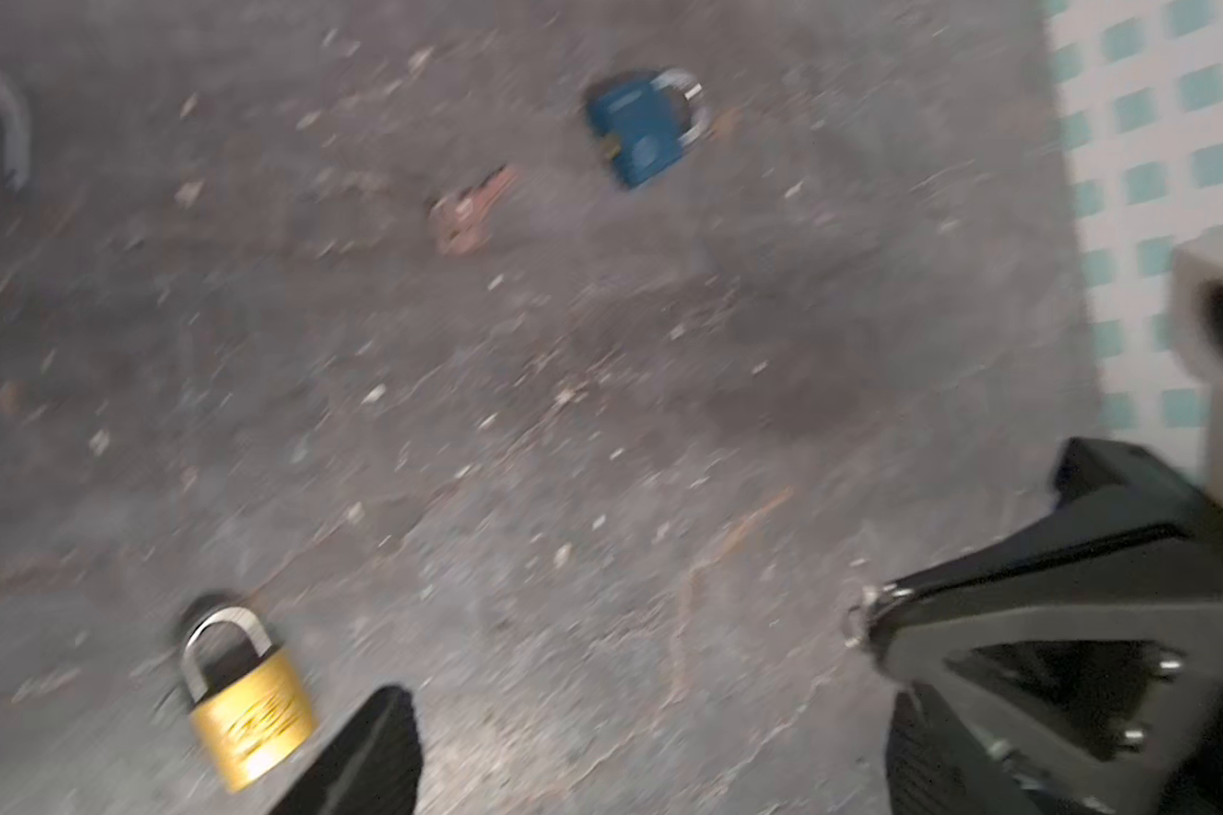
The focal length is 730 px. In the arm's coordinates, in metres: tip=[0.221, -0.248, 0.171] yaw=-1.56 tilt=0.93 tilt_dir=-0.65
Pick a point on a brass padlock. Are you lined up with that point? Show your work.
Brass padlock: pixel (253, 723)
Spot straight below the gripper: (293, 597)
Offset right in the image ≈ -0.009 m
Offset up in the image ≈ -0.028 m
Image right, in the arm's axes = (cos(yaw), sin(yaw)) = (cos(-1.56), sin(-1.56)) = (0.011, -1.000)
Image up, in the arm's axes = (-sin(yaw), cos(yaw)) = (1.000, 0.011)
Move = offset right × image right + offset up × image up = -0.009 × (0.011, -1.000) + (-0.028) × (1.000, 0.011) = (-0.028, 0.009) m
New position = tip + move = (0.221, -0.248) + (-0.028, 0.009) = (0.193, -0.239) m
Distance to move = √((-0.028)² + 0.009²) = 0.029 m
Lined up (within 0.02 m)? 0.029 ≥ 0.02, so no
